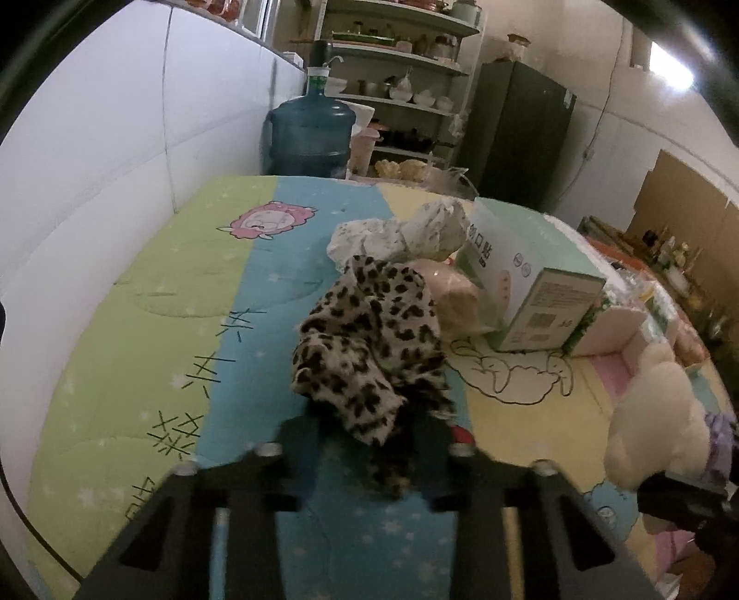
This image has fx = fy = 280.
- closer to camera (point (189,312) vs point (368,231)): point (189,312)
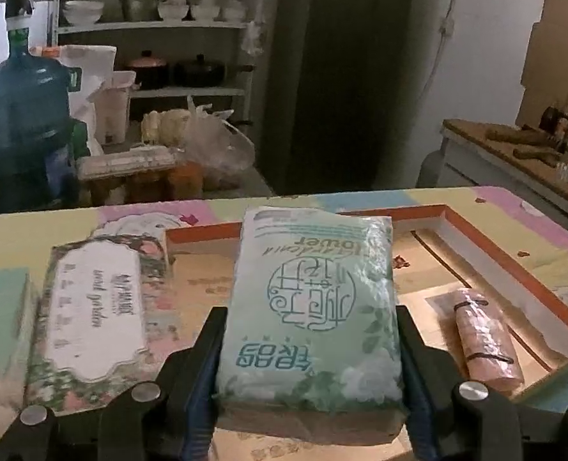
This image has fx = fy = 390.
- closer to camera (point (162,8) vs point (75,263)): point (75,263)
